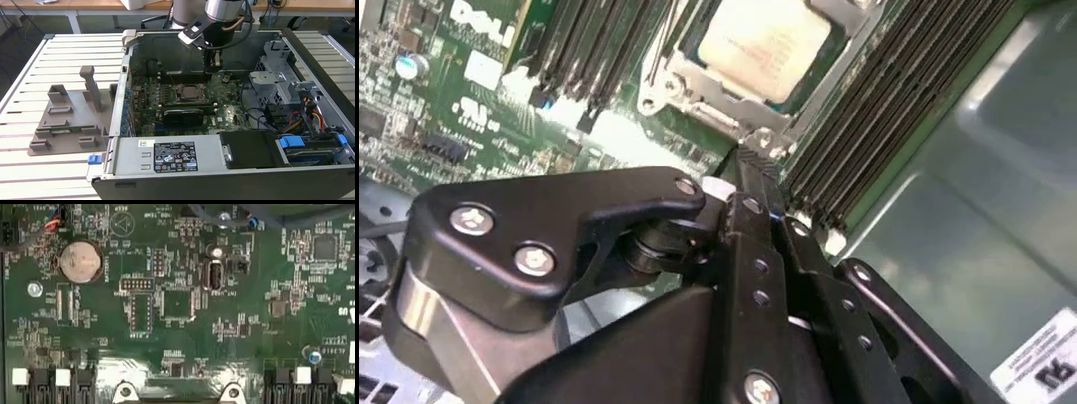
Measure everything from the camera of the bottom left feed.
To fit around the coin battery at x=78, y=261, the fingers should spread 22 millimeters.
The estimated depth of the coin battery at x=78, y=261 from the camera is 199 millimeters.
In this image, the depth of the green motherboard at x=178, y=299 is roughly 207 millimeters.
